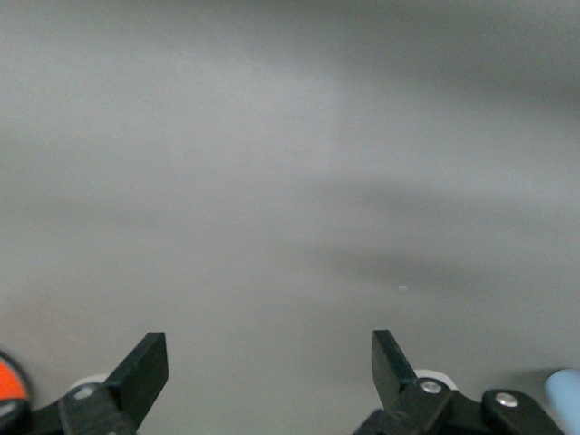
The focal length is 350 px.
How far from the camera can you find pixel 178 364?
586mm

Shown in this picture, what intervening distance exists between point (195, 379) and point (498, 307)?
19.28 inches

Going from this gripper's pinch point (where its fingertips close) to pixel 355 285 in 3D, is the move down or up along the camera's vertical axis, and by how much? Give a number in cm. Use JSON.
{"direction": "down", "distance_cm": 3.2}

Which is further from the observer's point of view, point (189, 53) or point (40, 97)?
point (40, 97)

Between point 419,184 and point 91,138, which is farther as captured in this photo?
point 91,138

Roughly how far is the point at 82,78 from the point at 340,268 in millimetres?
441

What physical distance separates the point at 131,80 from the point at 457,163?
1.451ft

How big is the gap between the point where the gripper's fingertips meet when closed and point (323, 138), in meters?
0.345

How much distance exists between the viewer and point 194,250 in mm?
524

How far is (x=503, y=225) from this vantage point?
46.5 cm

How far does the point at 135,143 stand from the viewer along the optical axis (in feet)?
1.606

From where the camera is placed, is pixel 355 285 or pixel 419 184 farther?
pixel 355 285

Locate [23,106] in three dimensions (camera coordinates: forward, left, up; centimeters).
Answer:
(49.3, 38.1, 16.3)

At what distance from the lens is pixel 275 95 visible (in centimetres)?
45.2

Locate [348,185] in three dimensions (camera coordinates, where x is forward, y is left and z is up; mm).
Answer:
(473, -75, 49)

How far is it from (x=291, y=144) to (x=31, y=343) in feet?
1.880

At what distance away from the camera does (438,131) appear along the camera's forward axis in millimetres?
442

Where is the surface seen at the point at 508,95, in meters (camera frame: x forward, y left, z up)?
(0.422, -0.262, 0.153)

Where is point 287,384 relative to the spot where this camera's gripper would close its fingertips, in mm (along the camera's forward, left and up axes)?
(408, -2, -205)

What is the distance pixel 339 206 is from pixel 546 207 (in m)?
0.269

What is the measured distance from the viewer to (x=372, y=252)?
1.623ft

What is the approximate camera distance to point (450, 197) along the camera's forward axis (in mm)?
462

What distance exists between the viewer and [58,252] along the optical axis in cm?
55.2

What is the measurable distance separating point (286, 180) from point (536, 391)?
0.491 metres

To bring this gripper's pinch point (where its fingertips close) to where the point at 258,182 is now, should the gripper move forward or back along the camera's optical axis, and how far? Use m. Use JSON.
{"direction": "forward", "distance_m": 0.321}

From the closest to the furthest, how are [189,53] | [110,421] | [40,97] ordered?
[110,421]
[189,53]
[40,97]

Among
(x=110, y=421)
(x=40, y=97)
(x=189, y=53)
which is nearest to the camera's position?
(x=110, y=421)
